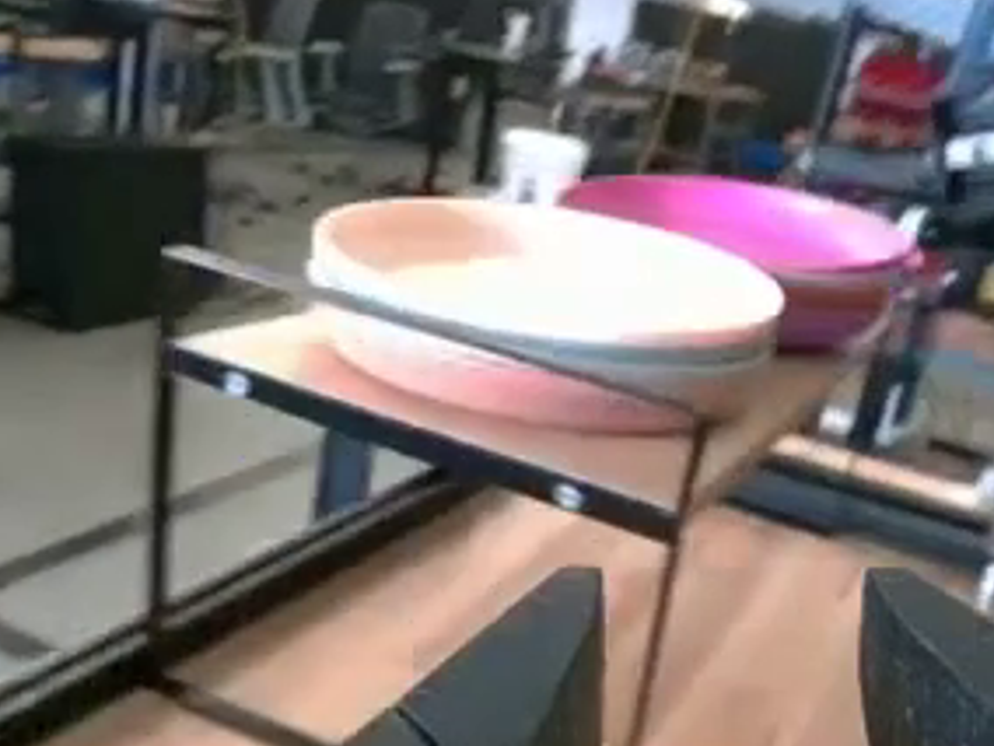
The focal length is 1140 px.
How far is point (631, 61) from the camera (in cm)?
473.7
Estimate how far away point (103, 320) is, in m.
3.711
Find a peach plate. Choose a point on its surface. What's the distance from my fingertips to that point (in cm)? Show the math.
Where the fingertips would meet: at (749, 621), depth ≈ 11.0 cm
Peach plate: at (547, 274), depth ≈ 47.9 cm
Ahead = object depth - fingertip depth = 47.9 - 11.0 = 36.9 cm
Right of the fingertips ≈ -5.1 cm
Down from the fingertips ≈ -8.1 cm
Straight-line distance = √(ahead² + right² + down²) = √(36.9² + (-5.1)² + (-8.1)²) = 38.1 cm
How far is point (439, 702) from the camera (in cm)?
7.6
